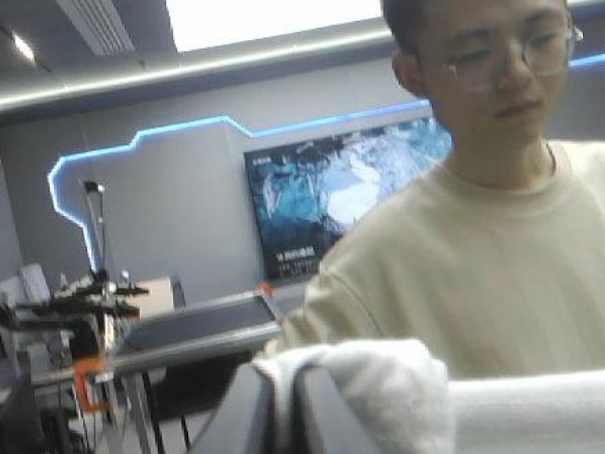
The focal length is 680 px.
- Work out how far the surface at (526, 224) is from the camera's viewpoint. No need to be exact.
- The photo places the surface at (526, 224) at a depth of 0.7 meters.
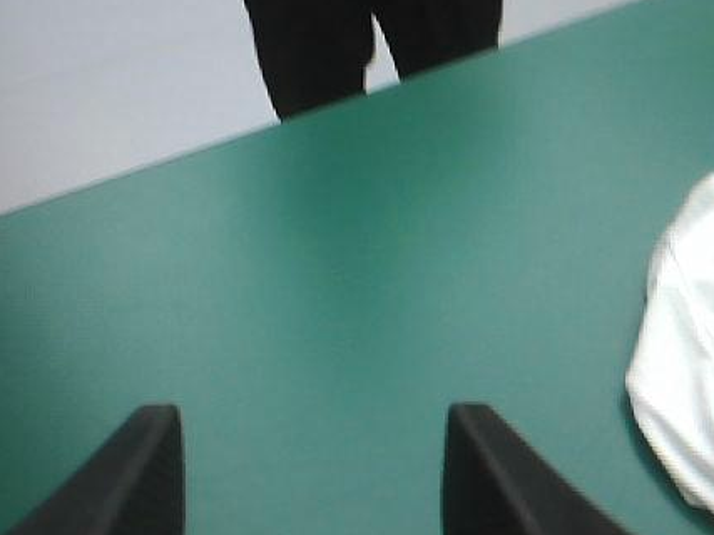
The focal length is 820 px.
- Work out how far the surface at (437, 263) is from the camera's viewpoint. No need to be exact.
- The photo places the surface at (437, 263) at a depth of 0.6 meters.
